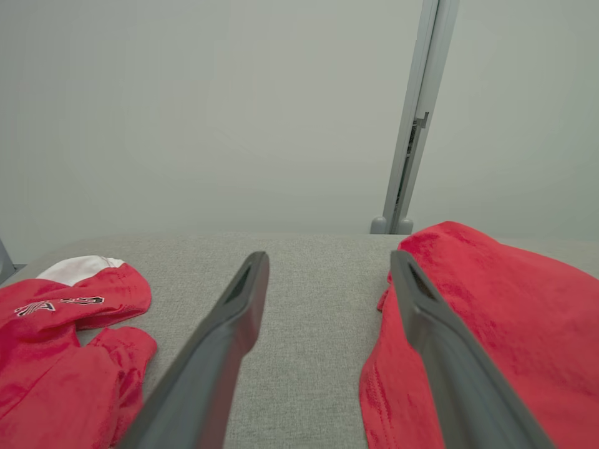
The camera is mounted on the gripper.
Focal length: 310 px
Q: What's the 3D distance the red garment at <531, 337> to the grey post at <419, 120>?
A: Straight-line distance, the red garment at <531, 337> to the grey post at <419, 120>: 56.3 cm.
Q: What's the 3D distance the spot at pixel <586, 421> to the spot at pixel <285, 310>?
A: Straight-line distance, the spot at pixel <586, 421> to the spot at pixel <285, 310>: 24.0 cm.
Q: What's the 3D distance the spot at pixel <548, 148> to the spot at pixel <365, 29>?
A: Straight-line distance, the spot at pixel <548, 148> to the spot at pixel <365, 29>: 52.1 cm.
Q: What's the 3D distance the spot at pixel <87, 231> to the spot at pixel <160, 237>?
A: Straight-line distance, the spot at pixel <87, 231> to the spot at pixel <160, 237>: 48.2 cm.
Q: Range to the grey post at <419, 120>?
A: The grey post at <419, 120> has a depth from the camera of 66.2 cm.
Q: So which is further, the red garment at <531, 337> or the spot at pixel <87, 231>?
A: Of the red garment at <531, 337> and the spot at pixel <87, 231>, the camera is farther from the spot at pixel <87, 231>.
Q: Let me know the depth of the spot at pixel <548, 148>.
A: The spot at pixel <548, 148> sits 67.2 cm from the camera.
Q: Camera-to-spot at pixel <586, 421> range?
A: The spot at pixel <586, 421> sits 17.1 cm from the camera.
